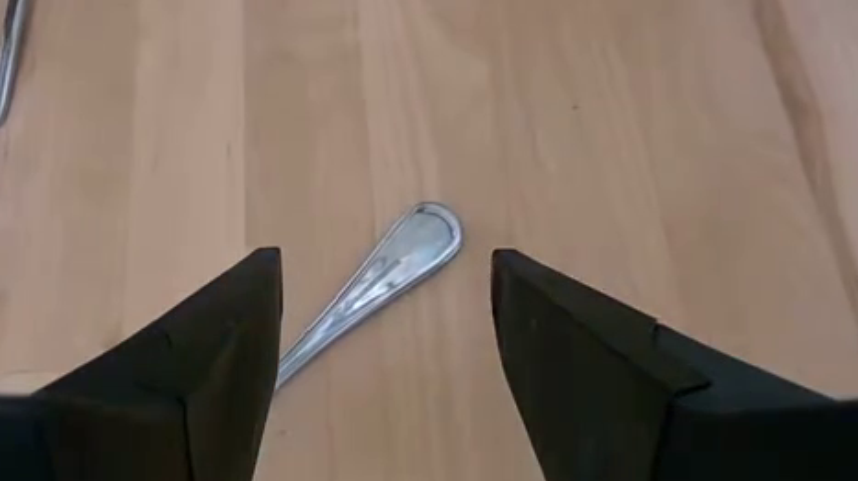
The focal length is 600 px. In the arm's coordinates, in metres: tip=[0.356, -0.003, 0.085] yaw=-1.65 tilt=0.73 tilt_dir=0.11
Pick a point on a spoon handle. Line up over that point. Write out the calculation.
Spoon handle: at (383, 270)
Where the gripper would land: (424, 328)
Offset right in the picture ≈ -0.013 m
Offset up in the picture ≈ 0.019 m
Picture right, in the arm's axes = (cos(yaw), sin(yaw)) = (cos(-1.65), sin(-1.65)) = (-0.079, -0.997)
Picture up, in the arm's axes = (-sin(yaw), cos(yaw)) = (0.997, -0.079)
Move = offset right × picture right + offset up × picture up = -0.013 × (-0.079, -0.997) + 0.019 × (0.997, -0.079) = (0.020, 0.011) m
Target = tip + move = (0.356, -0.003) + (0.020, 0.011) = (0.376, 0.008) m
Length of the move = √(0.020² + 0.011²) = 0.023 m
Already lined up (within 0.02 m)? 0.023 ≥ 0.02, so no
